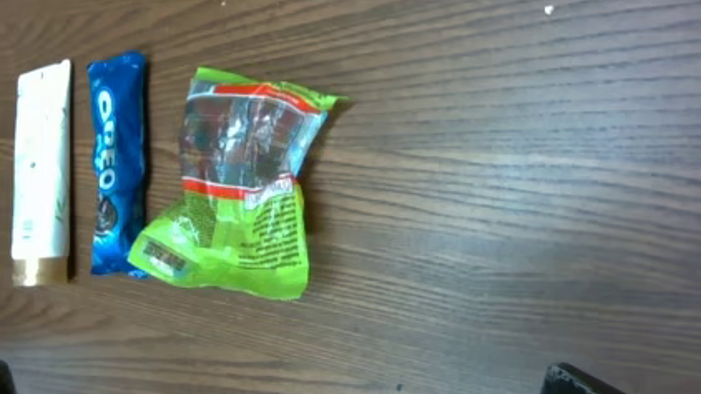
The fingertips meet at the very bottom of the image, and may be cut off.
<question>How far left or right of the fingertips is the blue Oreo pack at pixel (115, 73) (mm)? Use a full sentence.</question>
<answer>The lateral shift required before the jaws line up with the blue Oreo pack at pixel (115, 73) is 139 mm left.</answer>
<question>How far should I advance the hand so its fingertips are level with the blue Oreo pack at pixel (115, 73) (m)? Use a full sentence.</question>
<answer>For the fingertips to be even with the blue Oreo pack at pixel (115, 73), the arm must advance 0.392 m.</answer>
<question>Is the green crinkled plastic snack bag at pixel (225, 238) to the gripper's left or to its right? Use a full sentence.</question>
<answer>To line up with the green crinkled plastic snack bag at pixel (225, 238), the gripper must shift left.</answer>
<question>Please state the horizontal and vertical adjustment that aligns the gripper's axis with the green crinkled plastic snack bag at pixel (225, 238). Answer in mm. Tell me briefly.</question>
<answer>You'd move 37 mm left and 119 mm down.</answer>
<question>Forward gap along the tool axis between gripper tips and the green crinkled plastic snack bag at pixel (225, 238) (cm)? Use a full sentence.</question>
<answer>Along where the gripper points, the separation between its tips and the green crinkled plastic snack bag at pixel (225, 238) is 26.6 cm.</answer>
